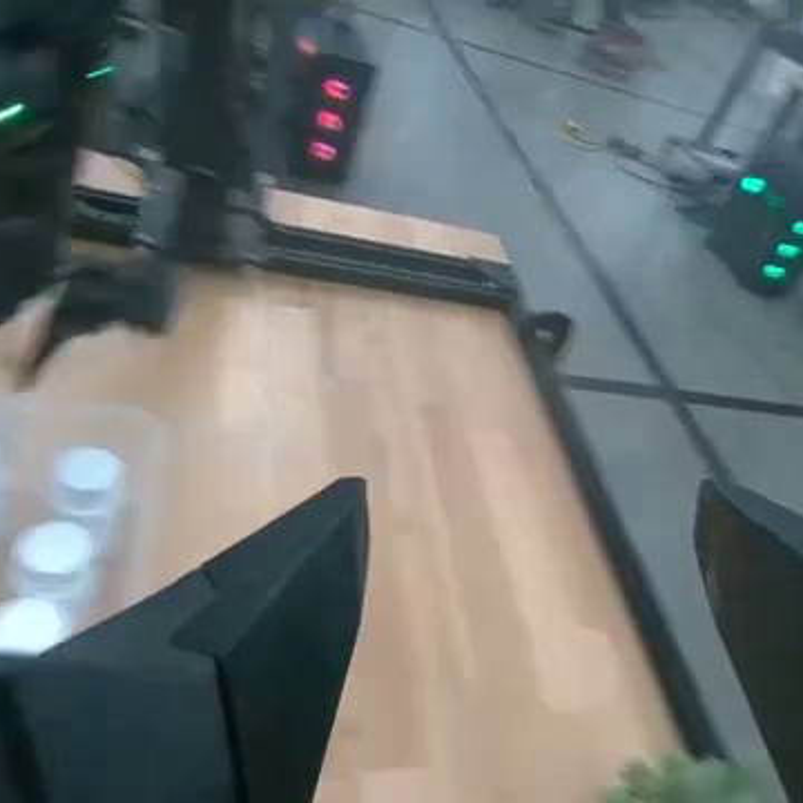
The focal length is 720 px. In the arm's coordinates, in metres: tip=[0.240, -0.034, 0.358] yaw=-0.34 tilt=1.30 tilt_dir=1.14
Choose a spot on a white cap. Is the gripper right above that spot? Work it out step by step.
White cap: pixel (25, 627)
Going straight down, the gripper lands: below the image
Error right in the image ≈ -0.149 m
Error up in the image ≈ 0.143 m
Image right, in the arm's axes = (cos(yaw), sin(yaw)) = (cos(-0.34), sin(-0.34)) = (0.943, -0.333)
Image up, in the arm's axes = (-sin(yaw), cos(yaw)) = (0.333, 0.943)
Move = error right × image right + error up × image up = -0.149 × (0.943, -0.333) + 0.143 × (0.333, 0.943) = (-0.093, 0.184) m
Goal = tip + move = (0.240, -0.034) + (-0.093, 0.184) = (0.147, 0.150) m
Length of the move = √((-0.093)² + 0.184²) = 0.206 m
Lined up (within 0.02 m)? 0.206 ≥ 0.02, so no
